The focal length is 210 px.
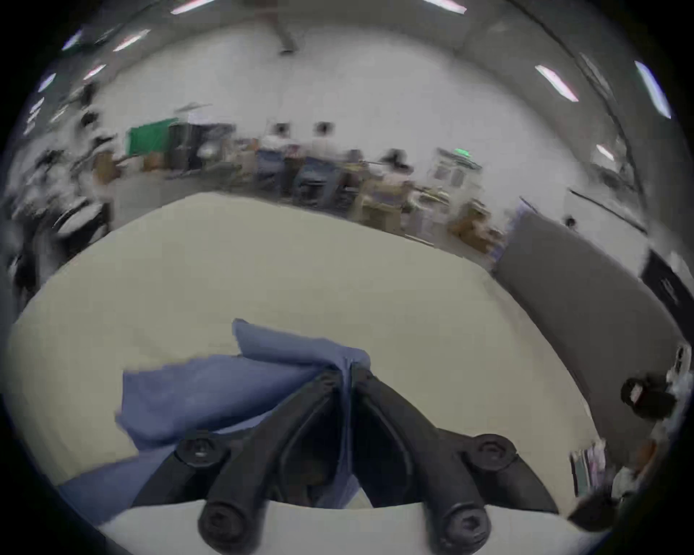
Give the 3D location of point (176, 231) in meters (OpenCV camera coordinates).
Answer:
(-0.634, -0.176, 0.582)

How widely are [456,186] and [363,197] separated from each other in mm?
4334

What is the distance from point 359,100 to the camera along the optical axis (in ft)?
13.266

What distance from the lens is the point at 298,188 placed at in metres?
2.721

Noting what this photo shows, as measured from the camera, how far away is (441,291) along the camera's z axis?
0.733 meters

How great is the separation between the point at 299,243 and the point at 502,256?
125.8 cm

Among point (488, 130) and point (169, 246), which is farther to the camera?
point (488, 130)

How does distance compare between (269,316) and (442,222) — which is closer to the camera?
(269,316)

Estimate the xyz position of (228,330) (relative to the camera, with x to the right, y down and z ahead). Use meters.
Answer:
(-0.228, 0.100, 0.347)

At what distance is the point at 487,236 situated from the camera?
14.572 ft

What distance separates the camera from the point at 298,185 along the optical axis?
2.672 m

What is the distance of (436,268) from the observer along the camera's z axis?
3.032ft

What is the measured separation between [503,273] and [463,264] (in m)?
0.304

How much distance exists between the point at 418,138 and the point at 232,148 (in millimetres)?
4620

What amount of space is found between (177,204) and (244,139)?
3473mm

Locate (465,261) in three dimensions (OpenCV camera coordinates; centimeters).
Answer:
(77.1, -11.2, 119.4)

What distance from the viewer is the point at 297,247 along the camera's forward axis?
712mm

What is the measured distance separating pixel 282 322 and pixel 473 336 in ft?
1.772

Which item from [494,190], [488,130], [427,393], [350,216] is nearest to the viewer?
[427,393]

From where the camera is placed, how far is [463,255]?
3.548 meters

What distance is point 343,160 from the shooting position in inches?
142.13

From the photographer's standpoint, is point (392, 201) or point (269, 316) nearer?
point (269, 316)

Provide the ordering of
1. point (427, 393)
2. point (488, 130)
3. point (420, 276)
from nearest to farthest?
1. point (427, 393)
2. point (420, 276)
3. point (488, 130)
